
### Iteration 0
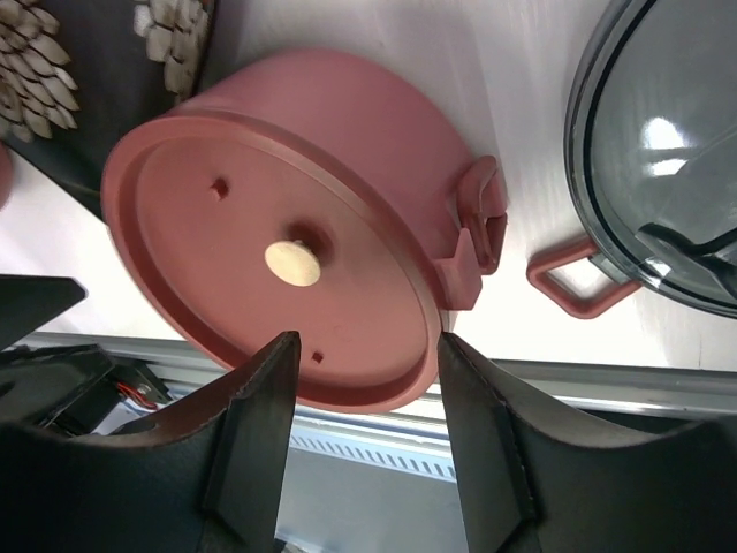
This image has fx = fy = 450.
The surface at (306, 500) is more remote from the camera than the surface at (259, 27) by 39.4 centimeters.
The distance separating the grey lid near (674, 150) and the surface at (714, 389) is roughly 13.3 centimeters.

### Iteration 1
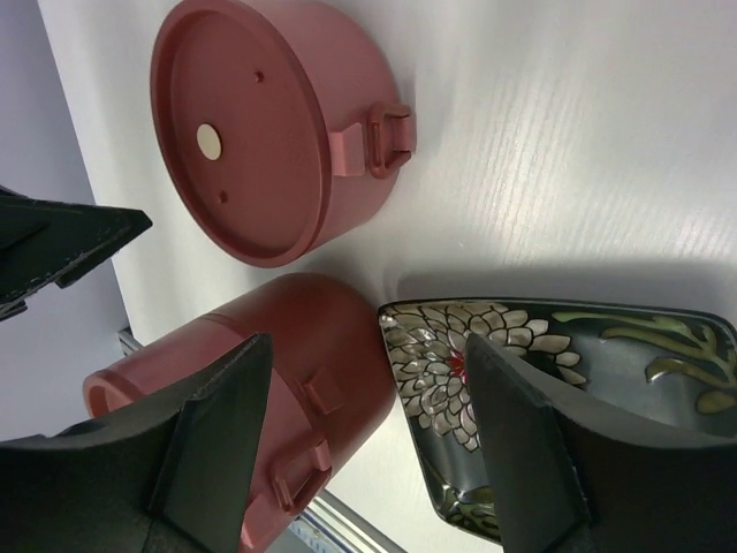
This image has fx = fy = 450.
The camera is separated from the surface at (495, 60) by 21.3 centimeters.
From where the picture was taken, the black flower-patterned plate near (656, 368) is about 20.4 centimeters away.
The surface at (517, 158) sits 22.6 centimeters from the camera.
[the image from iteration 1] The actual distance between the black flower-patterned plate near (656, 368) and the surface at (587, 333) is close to 3.3 centimeters.
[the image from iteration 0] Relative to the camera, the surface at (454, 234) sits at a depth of 14.9 centimeters.
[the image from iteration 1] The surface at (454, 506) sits 34.1 centimeters from the camera.
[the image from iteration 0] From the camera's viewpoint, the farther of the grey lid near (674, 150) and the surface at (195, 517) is the grey lid near (674, 150).
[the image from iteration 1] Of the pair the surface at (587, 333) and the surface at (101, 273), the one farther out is the surface at (101, 273).
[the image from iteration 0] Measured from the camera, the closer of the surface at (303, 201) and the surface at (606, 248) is the surface at (303, 201).
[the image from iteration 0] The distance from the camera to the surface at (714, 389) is 20.7 centimeters.
